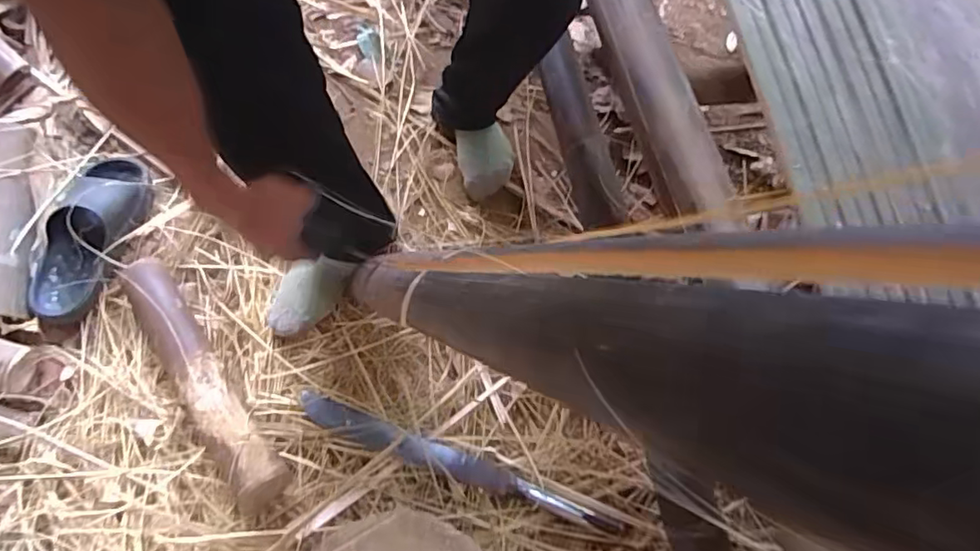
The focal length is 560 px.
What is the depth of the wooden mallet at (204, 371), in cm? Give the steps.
Edge pixels: (134, 261), (273, 503)
Real size ≈ 37.7 cm
Size in pixels = √((273 − 134)² + (503 − 261)²) = 279 px
Distance = focal length × real size ÷ size in pixels = 560 × 37.7 ÷ 279 = 75.7 cm
